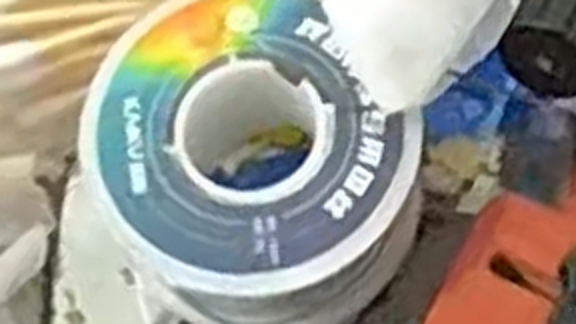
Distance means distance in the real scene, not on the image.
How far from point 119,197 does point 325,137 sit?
34 millimetres

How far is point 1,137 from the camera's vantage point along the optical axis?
25.6 cm

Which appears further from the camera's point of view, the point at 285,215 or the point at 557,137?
the point at 557,137

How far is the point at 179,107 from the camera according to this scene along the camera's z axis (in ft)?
0.753

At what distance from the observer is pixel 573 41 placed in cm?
22.6

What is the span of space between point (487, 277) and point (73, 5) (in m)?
0.085

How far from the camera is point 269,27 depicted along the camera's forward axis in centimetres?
23.2

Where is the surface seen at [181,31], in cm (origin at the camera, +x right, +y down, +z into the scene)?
(-1.8, -2.2, 23.3)

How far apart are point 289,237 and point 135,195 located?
26 millimetres

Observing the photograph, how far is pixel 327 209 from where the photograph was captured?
0.220 m

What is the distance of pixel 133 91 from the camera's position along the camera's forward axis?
0.758ft

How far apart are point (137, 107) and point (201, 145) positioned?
1.2 cm

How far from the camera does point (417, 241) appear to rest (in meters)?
0.248

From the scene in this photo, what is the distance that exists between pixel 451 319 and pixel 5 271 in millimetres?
78

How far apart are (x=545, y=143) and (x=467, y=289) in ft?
0.131

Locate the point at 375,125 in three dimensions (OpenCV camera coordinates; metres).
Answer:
(0.014, -0.006, 0.225)

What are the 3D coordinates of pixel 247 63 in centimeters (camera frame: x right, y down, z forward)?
(-0.7, -1.6, 23.1)

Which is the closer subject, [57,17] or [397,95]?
[397,95]

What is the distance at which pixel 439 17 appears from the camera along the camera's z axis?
0.217 meters

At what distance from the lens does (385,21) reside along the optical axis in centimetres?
21.2
